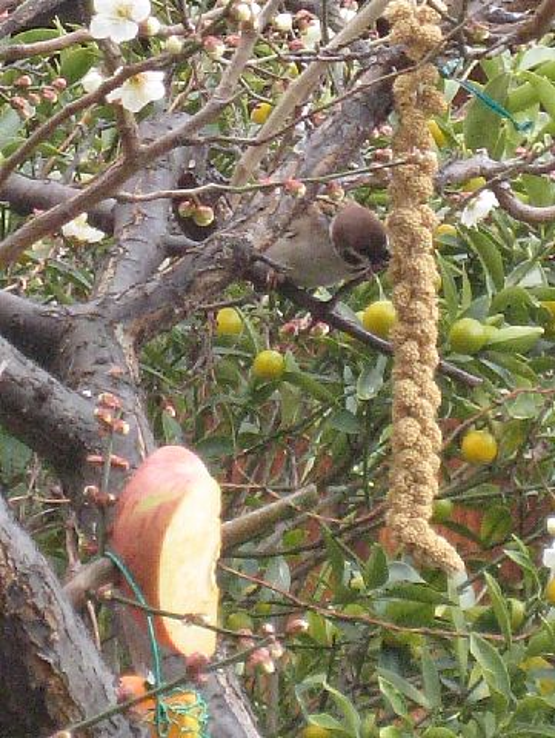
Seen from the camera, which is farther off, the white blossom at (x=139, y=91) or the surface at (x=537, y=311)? The surface at (x=537, y=311).
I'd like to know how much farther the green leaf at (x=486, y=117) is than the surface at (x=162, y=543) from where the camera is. 32cm.
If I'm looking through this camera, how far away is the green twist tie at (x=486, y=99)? 107cm.
